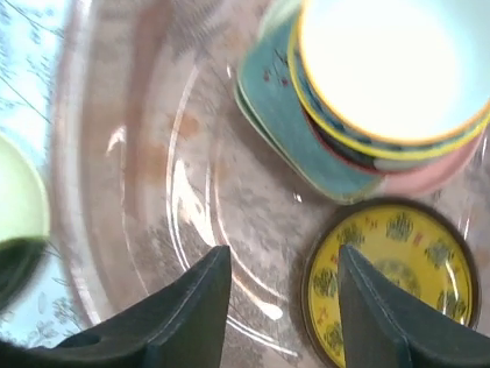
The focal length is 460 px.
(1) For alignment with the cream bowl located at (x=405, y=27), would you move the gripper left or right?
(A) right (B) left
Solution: A
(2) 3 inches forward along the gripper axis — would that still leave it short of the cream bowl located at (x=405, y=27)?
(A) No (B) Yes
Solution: B
